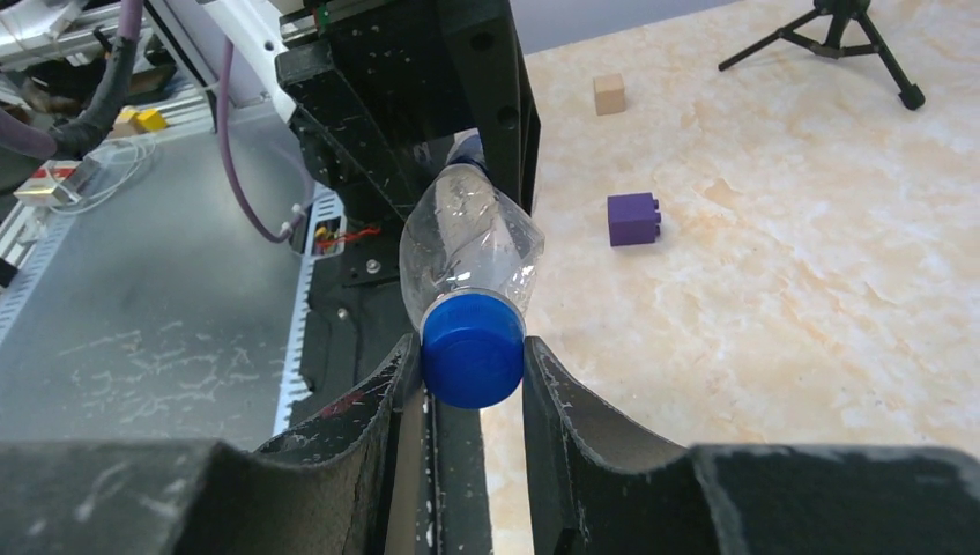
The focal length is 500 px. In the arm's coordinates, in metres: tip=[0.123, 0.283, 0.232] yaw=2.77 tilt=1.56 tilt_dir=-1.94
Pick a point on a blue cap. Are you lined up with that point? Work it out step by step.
Blue cap: at (470, 326)
Spot straight below the gripper: (477, 349)
Offset right in the picture ≈ 0.002 m
Offset up in the picture ≈ -0.002 m
Picture right, in the arm's axes = (cos(yaw), sin(yaw)) = (cos(2.77), sin(2.77)) = (-0.932, 0.363)
Picture up, in the arm's axes = (-sin(yaw), cos(yaw)) = (-0.363, -0.932)
Move = offset right × picture right + offset up × picture up = 0.002 × (-0.932, 0.363) + (-0.002) × (-0.363, -0.932) = (-0.001, 0.003) m
Target = tip + move = (0.123, 0.283) + (-0.001, 0.003) = (0.122, 0.286) m
Distance to move = √((-0.001)² + 0.003²) = 0.003 m
Lined up (within 0.02 m)? 0.003 < 0.02, so yes
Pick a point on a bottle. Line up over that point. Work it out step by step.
Bottle: at (470, 249)
Spot straight below the gripper: (477, 349)
Offset right in the picture ≈ -0.001 m
Offset up in the picture ≈ 0.032 m
Picture right, in the arm's axes = (cos(yaw), sin(yaw)) = (cos(2.77), sin(2.77)) = (-0.932, 0.363)
Picture up, in the arm's axes = (-sin(yaw), cos(yaw)) = (-0.363, -0.932)
Move = offset right × picture right + offset up × picture up = -0.001 × (-0.932, 0.363) + 0.032 × (-0.363, -0.932) = (-0.011, -0.030) m
Target = tip + move = (0.123, 0.283) + (-0.011, -0.030) = (0.112, 0.253) m
Distance to move = √((-0.011)² + (-0.030)²) = 0.032 m
Lined up already (within 0.02 m)? 0.032 ≥ 0.02, so no
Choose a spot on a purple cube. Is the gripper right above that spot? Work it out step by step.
Purple cube: at (635, 208)
Spot straight below the gripper: (477, 349)
Offset right in the picture ≈ 0.097 m
Offset up in the picture ≈ 0.239 m
Picture right, in the arm's axes = (cos(yaw), sin(yaw)) = (cos(2.77), sin(2.77)) = (-0.932, 0.363)
Picture up, in the arm's axes = (-sin(yaw), cos(yaw)) = (-0.363, -0.932)
Move = offset right × picture right + offset up × picture up = 0.097 × (-0.932, 0.363) + 0.239 × (-0.363, -0.932) = (-0.177, -0.188) m
Target = tip + move = (0.123, 0.283) + (-0.177, -0.188) = (-0.054, 0.095) m
Distance to move = √((-0.177)² + (-0.188)²) = 0.258 m
Lined up (within 0.02 m)? 0.258 ≥ 0.02, so no
